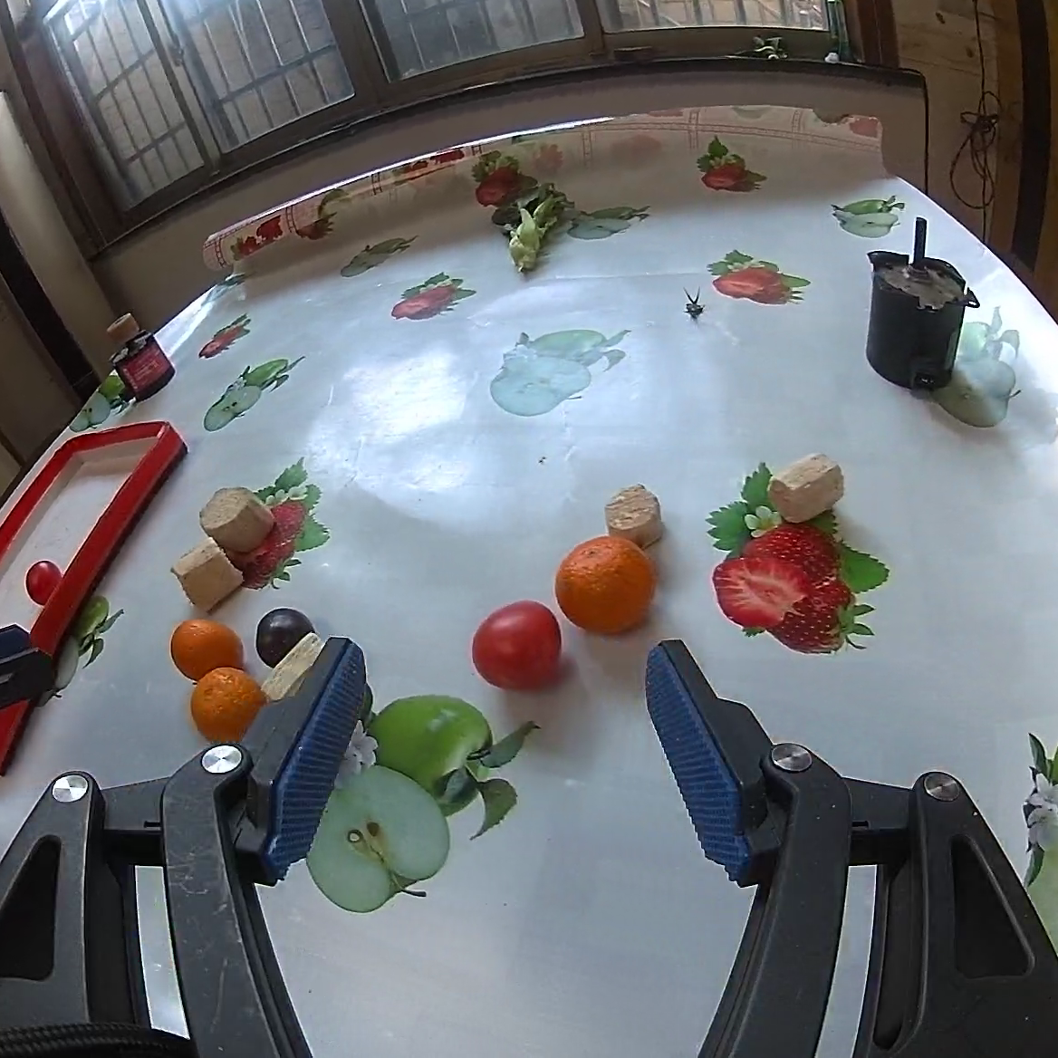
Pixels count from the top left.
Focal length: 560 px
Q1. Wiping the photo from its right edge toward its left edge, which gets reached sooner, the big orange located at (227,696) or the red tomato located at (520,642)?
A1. The red tomato

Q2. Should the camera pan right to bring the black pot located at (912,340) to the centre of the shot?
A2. Yes

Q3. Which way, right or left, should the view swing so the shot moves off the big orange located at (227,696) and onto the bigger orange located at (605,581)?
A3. Right

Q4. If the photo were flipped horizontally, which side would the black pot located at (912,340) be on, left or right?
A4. Left

